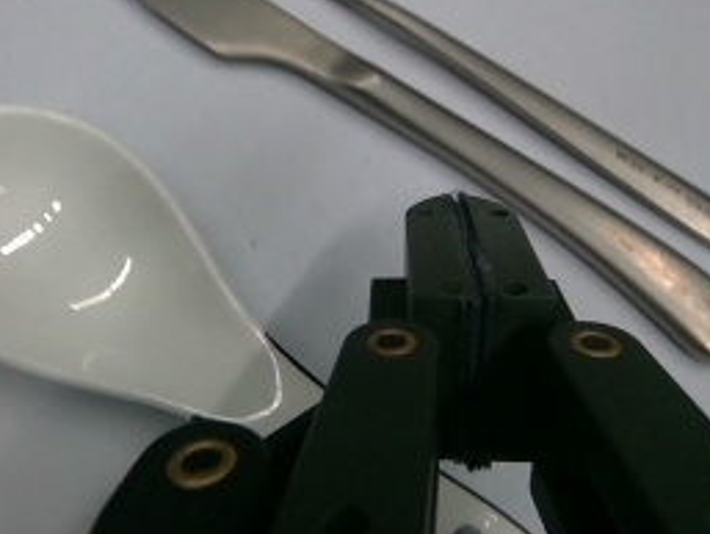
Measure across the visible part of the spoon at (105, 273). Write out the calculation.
Real span ≈ 4.7 cm
Opposite edges: (69, 384), (142, 164)
Span in pixels = √((142 - 69)² + (384 - 164)²) = 232 px
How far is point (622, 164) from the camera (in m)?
0.158
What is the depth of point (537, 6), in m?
0.181
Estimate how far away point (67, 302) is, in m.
0.117
